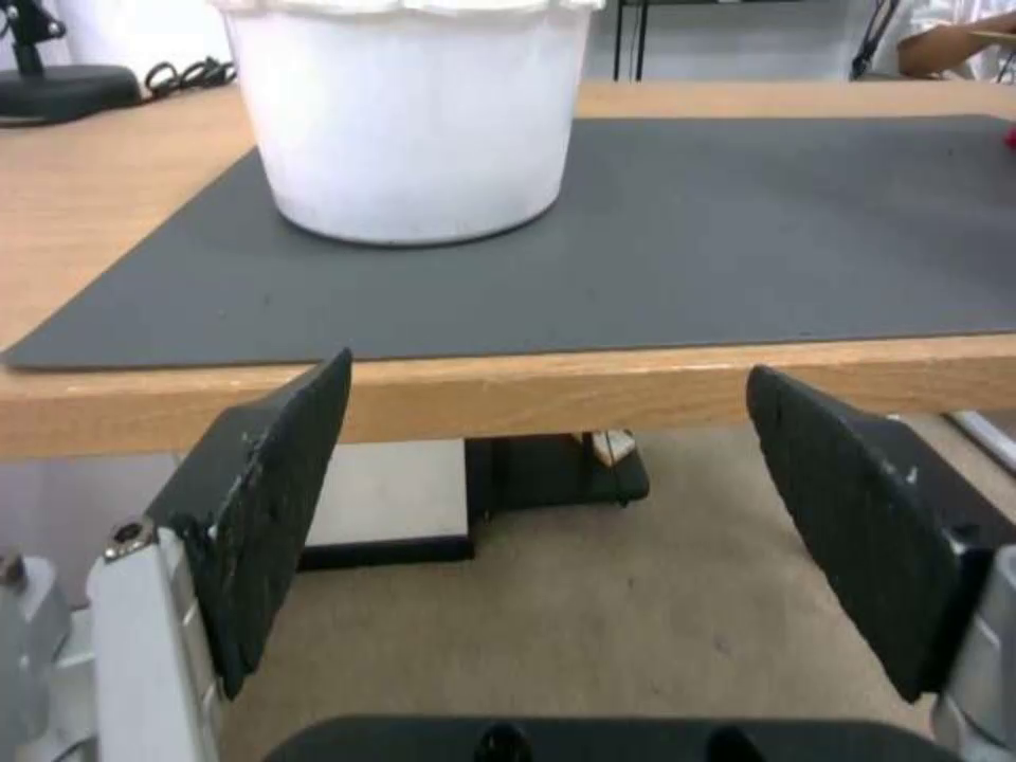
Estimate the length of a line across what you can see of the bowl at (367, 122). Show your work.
Real size ≈ 18.6 cm
Opposite edges: (251, 122), (572, 122)
Apparent size = 572 − 251 = 321 px
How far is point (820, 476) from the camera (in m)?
0.099
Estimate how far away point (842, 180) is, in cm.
41.1
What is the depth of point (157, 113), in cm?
57.8
